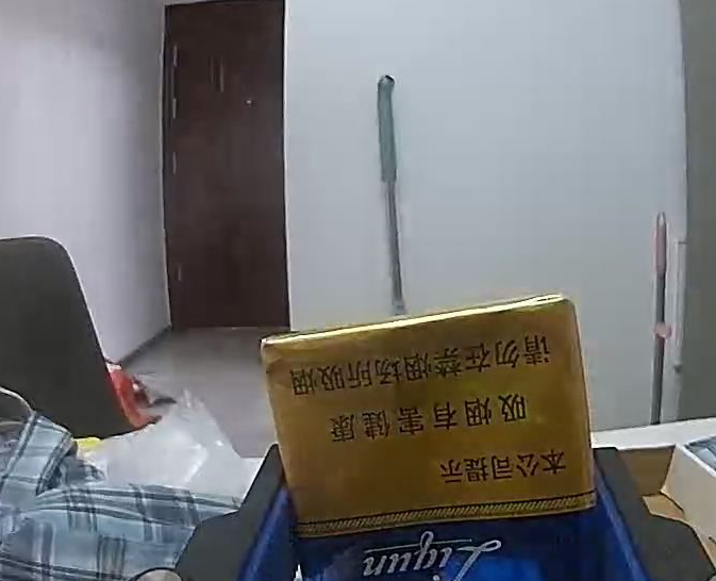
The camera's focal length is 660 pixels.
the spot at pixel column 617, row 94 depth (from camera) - 1.42 m
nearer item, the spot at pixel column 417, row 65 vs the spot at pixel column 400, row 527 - The spot at pixel column 400, row 527
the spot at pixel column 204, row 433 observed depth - 0.49 m
